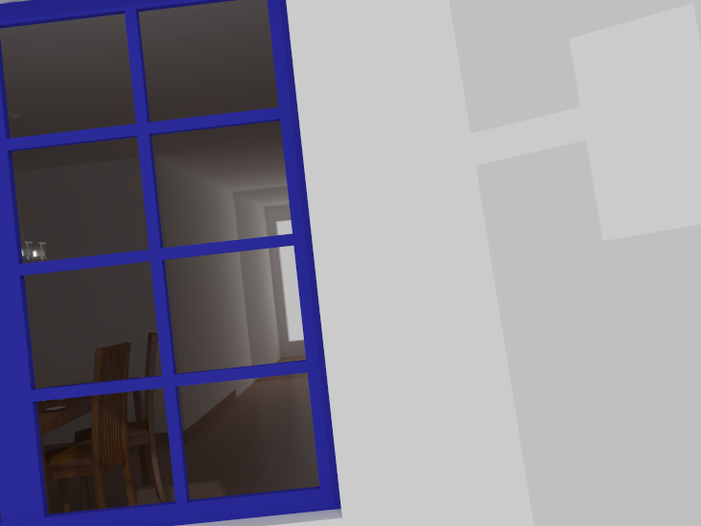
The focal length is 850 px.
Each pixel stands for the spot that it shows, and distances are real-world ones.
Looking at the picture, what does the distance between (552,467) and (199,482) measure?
162 inches

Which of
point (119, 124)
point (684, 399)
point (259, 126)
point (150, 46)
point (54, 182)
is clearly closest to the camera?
point (684, 399)

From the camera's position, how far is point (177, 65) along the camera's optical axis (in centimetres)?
449

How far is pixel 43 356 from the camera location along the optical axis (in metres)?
7.47

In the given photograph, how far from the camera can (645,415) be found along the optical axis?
212 cm

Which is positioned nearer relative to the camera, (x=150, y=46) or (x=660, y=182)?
(x=660, y=182)

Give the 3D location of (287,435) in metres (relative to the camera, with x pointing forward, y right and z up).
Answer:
(7.19, -0.53, -1.45)

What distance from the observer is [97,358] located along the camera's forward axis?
178 inches

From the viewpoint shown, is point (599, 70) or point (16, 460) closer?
point (599, 70)

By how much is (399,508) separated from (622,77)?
1222 mm

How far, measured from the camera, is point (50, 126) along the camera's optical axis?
18.7ft

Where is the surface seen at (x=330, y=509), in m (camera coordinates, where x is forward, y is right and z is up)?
(2.24, -0.05, -0.64)

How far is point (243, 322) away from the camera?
10.8 metres

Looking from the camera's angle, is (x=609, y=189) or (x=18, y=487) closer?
(x=609, y=189)

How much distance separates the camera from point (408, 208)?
2151 mm

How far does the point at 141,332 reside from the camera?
743 centimetres

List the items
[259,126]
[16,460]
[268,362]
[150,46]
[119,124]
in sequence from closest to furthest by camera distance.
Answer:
1. [16,460]
2. [150,46]
3. [119,124]
4. [259,126]
5. [268,362]

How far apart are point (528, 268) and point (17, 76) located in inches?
128

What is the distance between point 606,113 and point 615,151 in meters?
0.10

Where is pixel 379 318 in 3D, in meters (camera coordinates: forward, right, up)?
(2.15, 0.07, -0.14)

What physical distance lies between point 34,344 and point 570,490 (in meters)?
6.29

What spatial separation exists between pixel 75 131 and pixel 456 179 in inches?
40.2

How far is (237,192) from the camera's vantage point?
1123 centimetres
